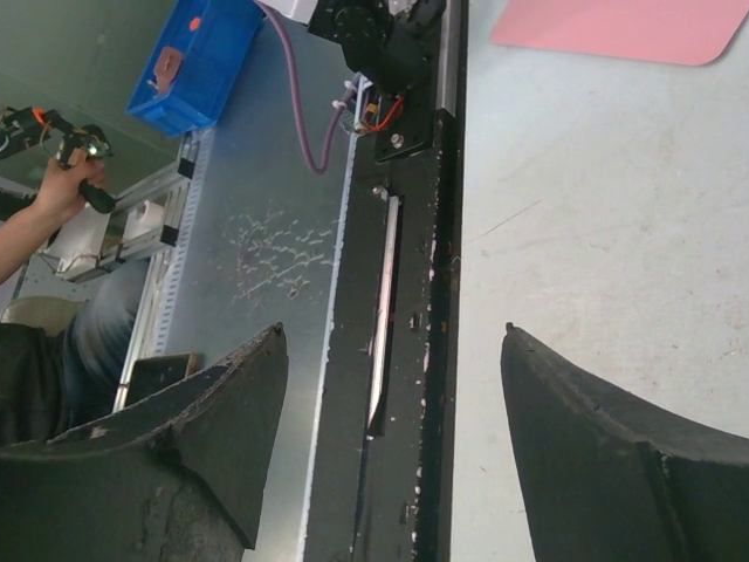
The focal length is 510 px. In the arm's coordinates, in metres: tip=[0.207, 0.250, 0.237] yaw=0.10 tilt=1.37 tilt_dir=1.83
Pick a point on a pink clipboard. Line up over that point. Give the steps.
Pink clipboard: pixel (678, 32)
Where the gripper would land: (618, 424)
Offset right in the picture ≈ 0.093 m
Offset up in the picture ≈ 0.271 m
Picture right, in the arm's axes = (cos(yaw), sin(yaw)) = (cos(0.10), sin(0.10)) = (0.995, 0.100)
Picture up, in the arm's axes = (-sin(yaw), cos(yaw)) = (-0.100, 0.995)
Move = offset right · picture right + offset up · picture up = 0.093 · (0.995, 0.100) + 0.271 · (-0.100, 0.995) = (0.065, 0.279) m
New position = tip + move = (0.207, 0.250) + (0.065, 0.279) = (0.272, 0.529) m
Length of the move = √(0.065² + 0.279²) = 0.286 m
Lined up to begin with (within 0.02 m)? 0.286 ≥ 0.02, so no
